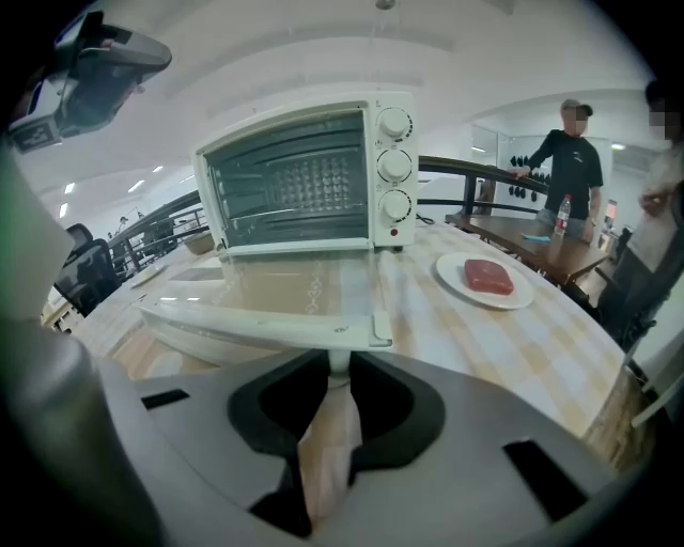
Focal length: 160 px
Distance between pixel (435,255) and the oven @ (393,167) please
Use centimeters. Around 17.6 cm.
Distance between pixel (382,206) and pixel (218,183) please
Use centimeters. Around 34.6 cm.
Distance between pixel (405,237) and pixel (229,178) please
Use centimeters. Around 40.2 cm.
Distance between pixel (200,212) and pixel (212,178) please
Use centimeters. Around 457.7 cm.
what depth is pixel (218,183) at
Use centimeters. Around 27.4 cm.
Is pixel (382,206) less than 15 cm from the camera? No.
